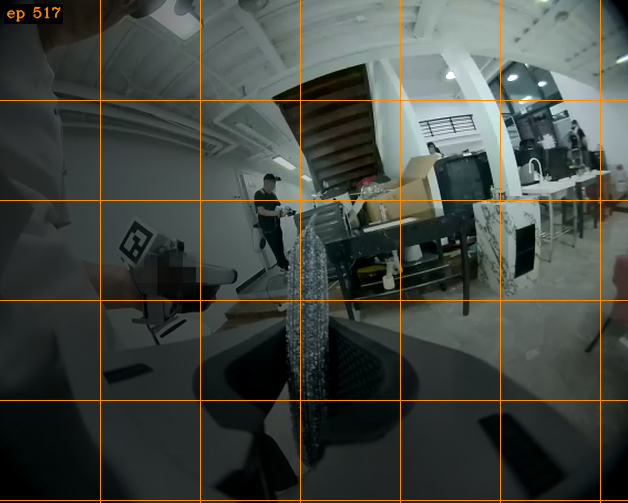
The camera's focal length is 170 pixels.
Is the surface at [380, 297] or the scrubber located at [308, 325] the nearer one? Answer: scrubber located at [308, 325]
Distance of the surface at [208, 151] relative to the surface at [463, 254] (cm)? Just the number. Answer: 331
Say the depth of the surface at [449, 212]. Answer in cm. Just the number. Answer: 98
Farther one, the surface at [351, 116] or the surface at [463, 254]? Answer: surface at [351, 116]
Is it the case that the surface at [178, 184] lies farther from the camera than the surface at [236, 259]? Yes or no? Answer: No.
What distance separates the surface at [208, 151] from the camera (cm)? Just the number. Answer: 207
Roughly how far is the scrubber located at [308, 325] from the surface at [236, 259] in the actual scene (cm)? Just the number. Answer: 268
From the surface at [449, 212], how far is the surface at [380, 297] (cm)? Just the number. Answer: 81
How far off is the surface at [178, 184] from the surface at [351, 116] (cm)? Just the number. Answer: 261
